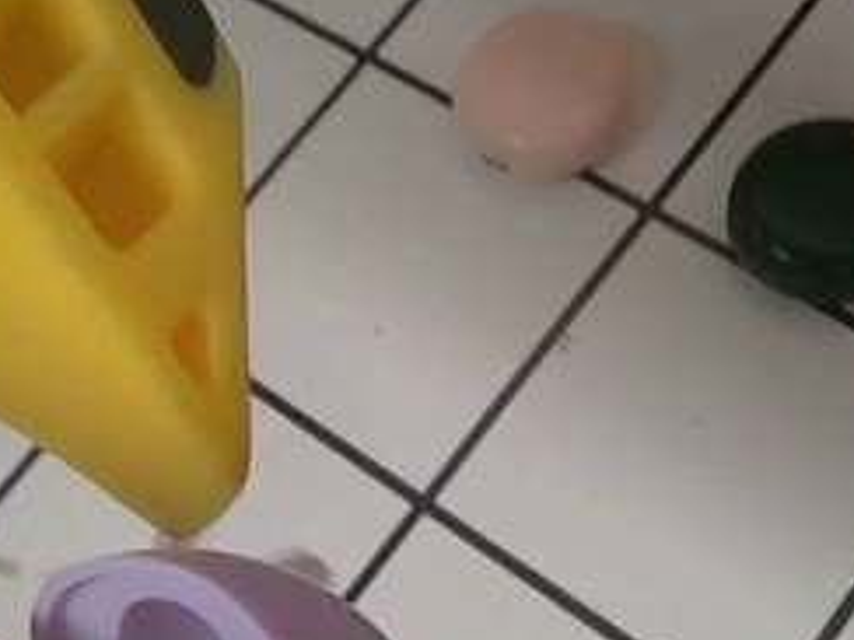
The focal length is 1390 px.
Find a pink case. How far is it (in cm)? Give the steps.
Pixel: (544, 89)
Edges: (453, 94), (649, 94)
Span in pixels = 649 - 453 = 196 px
Actual span ≈ 5.3 cm
Distance = focal length × actual span / span in pixels = 1390 × 5.3 / 196 = 37.6 cm
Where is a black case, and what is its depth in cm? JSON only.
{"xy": [831, 204], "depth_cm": 33.8}
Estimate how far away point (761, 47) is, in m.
0.381
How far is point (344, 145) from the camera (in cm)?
39.8
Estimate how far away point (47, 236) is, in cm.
10.2
